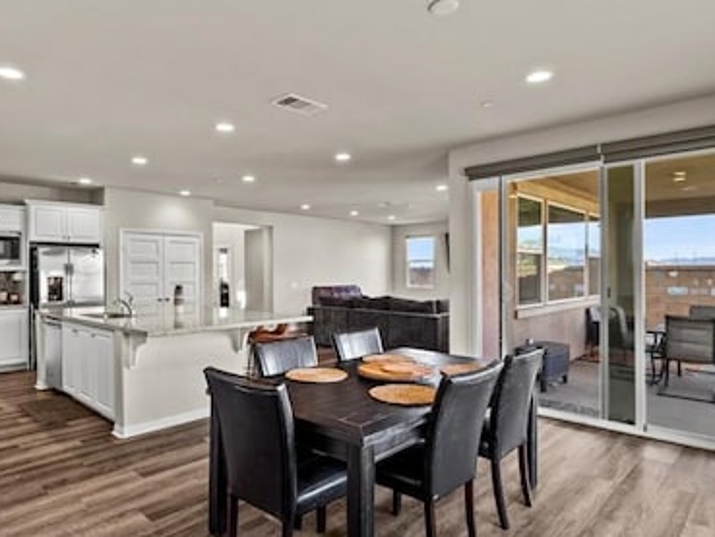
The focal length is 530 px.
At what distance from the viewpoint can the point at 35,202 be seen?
645cm

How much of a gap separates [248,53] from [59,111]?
190 cm

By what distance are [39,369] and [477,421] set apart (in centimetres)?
507

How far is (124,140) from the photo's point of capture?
4731mm

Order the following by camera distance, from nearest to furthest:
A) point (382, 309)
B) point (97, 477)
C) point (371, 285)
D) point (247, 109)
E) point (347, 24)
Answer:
point (347, 24) < point (97, 477) < point (247, 109) < point (382, 309) < point (371, 285)

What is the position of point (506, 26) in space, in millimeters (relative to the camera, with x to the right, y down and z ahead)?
(721, -1192, 2667)

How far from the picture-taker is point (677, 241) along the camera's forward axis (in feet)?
13.9

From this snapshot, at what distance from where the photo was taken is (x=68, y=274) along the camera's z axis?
22.0 feet

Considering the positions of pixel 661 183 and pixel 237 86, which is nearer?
pixel 237 86

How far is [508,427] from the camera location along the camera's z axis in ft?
9.12

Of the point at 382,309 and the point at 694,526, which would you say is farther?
the point at 382,309

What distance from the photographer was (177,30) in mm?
2586

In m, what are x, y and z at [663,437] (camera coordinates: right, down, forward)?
(2.26, 1.26, 4.14)

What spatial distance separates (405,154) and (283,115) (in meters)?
1.79

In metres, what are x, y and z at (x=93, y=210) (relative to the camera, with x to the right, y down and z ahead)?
(-3.69, -0.81, 7.07)

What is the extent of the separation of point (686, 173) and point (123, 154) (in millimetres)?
5036

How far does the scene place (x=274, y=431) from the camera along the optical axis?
1956 millimetres

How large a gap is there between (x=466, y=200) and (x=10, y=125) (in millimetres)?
4041

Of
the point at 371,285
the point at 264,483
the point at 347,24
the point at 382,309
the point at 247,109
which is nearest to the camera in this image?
the point at 264,483

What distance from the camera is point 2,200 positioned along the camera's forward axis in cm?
666

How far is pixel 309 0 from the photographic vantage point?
2343 mm

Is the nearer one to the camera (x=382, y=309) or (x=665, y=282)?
(x=665, y=282)

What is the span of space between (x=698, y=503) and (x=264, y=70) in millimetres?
3481
